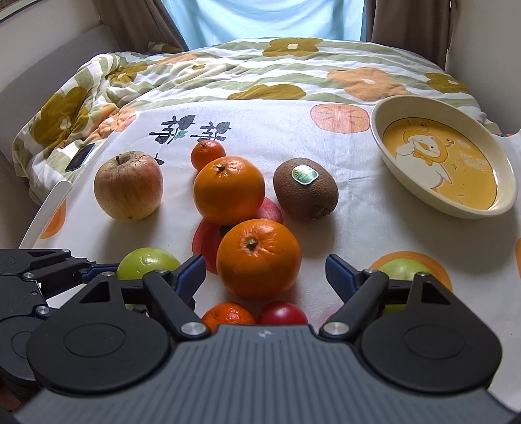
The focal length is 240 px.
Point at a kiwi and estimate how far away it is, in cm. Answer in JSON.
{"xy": [312, 198], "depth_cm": 18.4}
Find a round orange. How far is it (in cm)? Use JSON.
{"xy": [259, 255], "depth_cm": 14.8}
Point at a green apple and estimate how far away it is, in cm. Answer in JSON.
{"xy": [142, 261], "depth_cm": 15.1}
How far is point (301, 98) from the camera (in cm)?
66.7
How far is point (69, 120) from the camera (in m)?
0.72
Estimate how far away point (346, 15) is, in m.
1.12
